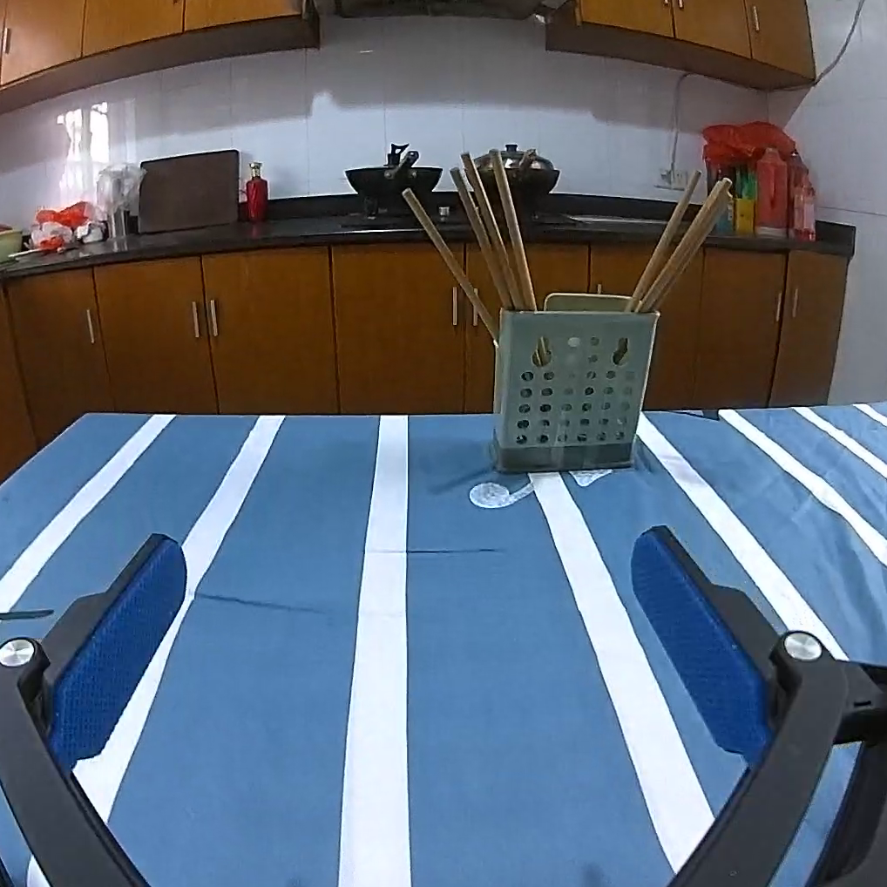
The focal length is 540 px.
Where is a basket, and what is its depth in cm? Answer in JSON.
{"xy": [568, 368], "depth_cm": 42.9}
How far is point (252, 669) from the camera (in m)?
0.253
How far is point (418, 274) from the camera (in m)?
1.522
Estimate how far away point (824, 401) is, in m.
1.746
